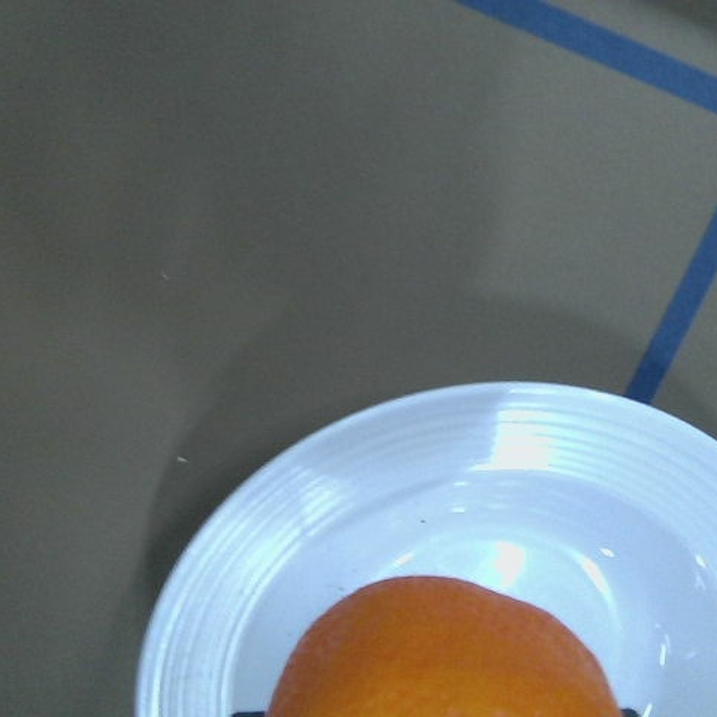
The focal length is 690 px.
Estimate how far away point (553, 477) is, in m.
0.21
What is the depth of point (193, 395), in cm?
22.6
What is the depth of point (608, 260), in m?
0.22
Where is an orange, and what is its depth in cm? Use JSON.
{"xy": [426, 646], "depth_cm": 13.4}
